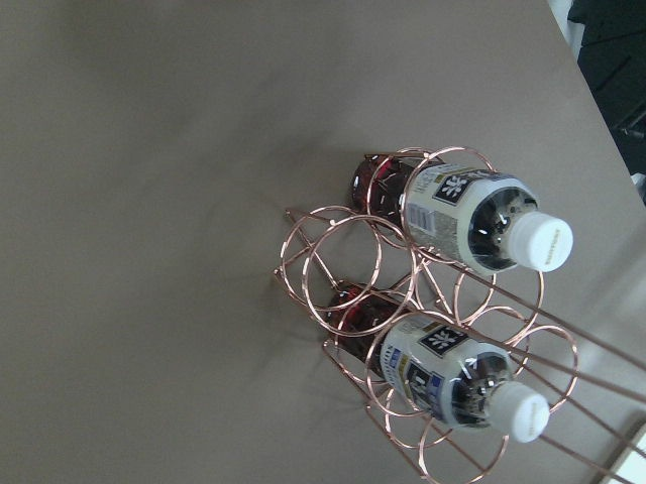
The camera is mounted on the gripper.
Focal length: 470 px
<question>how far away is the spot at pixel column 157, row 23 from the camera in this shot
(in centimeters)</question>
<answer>The camera is 35.1 cm from the spot at pixel column 157, row 23.</answer>
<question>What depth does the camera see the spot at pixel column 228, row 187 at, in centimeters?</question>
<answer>It's about 39.9 cm away.</answer>
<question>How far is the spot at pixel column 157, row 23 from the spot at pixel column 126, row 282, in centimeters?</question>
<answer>I'd say 20.5 cm.</answer>
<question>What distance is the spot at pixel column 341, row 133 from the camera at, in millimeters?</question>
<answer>It's about 420 mm away.</answer>
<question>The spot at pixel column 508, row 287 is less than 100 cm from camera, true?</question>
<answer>Yep</answer>
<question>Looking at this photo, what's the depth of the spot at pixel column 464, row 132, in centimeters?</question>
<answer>Looks like 46.1 cm.</answer>
